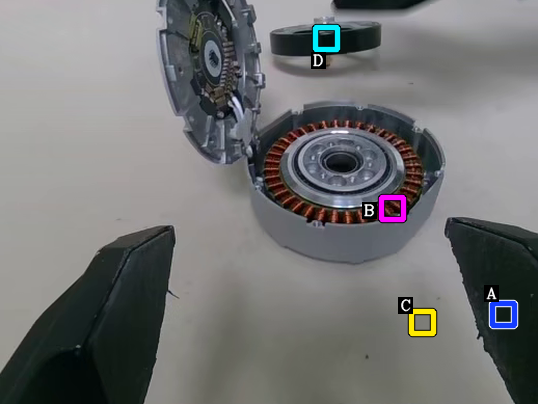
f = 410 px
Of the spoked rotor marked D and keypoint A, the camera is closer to keypoint A.
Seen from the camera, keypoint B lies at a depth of 16.1 cm.
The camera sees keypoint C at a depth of 14.8 cm.
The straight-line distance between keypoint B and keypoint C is 4.3 cm.
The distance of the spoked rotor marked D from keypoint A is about 21.3 cm.
